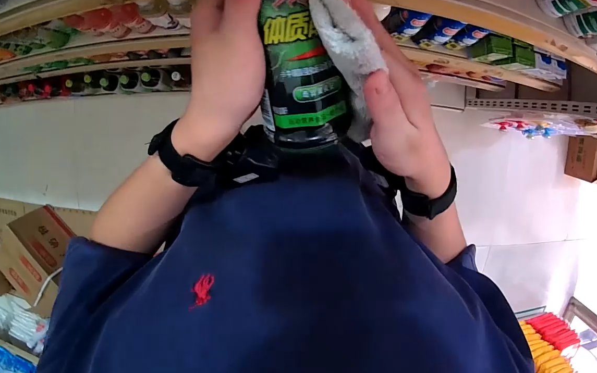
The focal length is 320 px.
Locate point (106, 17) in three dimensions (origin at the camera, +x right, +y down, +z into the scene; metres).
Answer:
(-0.374, -0.327, 0.478)

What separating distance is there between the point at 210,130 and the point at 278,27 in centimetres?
8.8

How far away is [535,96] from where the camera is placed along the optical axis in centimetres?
87.1

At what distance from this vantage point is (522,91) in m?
0.950

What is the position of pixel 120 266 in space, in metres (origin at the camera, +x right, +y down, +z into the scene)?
(-0.164, 0.075, 0.258)

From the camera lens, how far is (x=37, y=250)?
43.37 inches

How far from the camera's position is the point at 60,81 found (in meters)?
0.933

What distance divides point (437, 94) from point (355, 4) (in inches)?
44.11

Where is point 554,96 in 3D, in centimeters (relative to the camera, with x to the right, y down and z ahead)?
(84.9, -28.7, 77.5)

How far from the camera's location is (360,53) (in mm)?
157

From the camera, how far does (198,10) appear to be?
189 millimetres

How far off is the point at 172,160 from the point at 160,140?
0.019m

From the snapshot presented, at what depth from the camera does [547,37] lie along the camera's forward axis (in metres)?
0.506

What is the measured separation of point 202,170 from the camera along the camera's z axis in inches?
9.87

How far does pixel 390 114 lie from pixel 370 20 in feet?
0.230

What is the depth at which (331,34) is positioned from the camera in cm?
15.8
